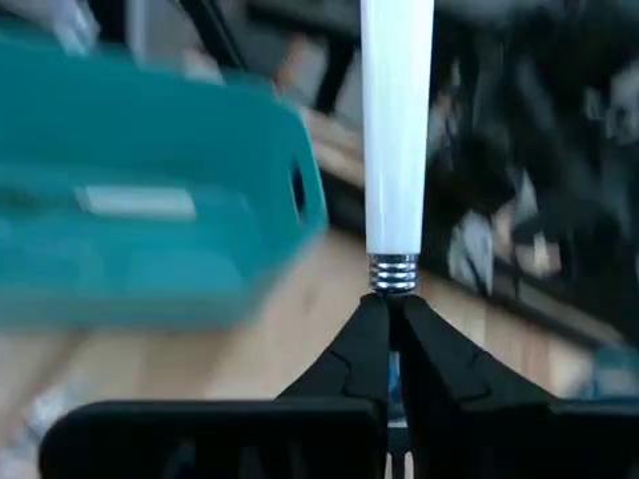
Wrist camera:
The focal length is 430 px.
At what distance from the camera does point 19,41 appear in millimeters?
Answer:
308
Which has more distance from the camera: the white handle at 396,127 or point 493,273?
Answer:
point 493,273
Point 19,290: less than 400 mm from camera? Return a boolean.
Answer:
True
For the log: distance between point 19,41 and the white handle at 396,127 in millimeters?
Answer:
330
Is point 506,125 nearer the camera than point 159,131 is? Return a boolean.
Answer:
True
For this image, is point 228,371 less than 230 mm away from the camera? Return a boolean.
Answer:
False
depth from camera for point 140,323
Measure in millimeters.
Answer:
312
